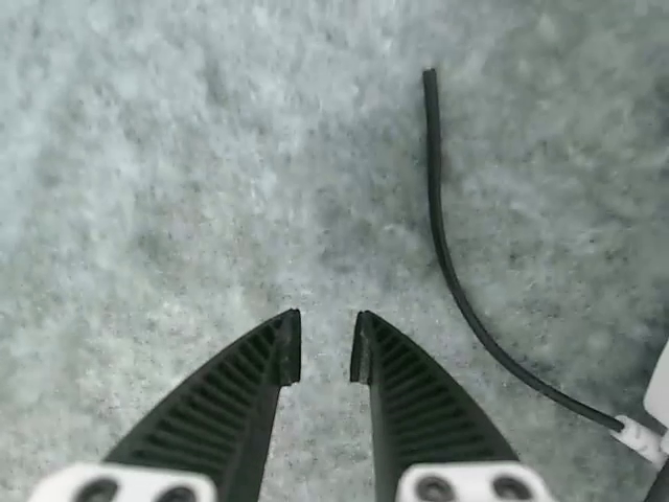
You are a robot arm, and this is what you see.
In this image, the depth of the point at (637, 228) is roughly 14.1 cm.
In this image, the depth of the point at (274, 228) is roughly 14.4 cm.
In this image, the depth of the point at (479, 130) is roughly 13.6 cm.
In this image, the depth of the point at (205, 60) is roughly 13.4 cm.
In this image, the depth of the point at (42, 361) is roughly 15.7 cm.
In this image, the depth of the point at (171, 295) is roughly 15.0 cm.
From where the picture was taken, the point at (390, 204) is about 14.2 cm away.
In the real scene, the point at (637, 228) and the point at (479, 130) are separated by 5.6 cm, point to point.
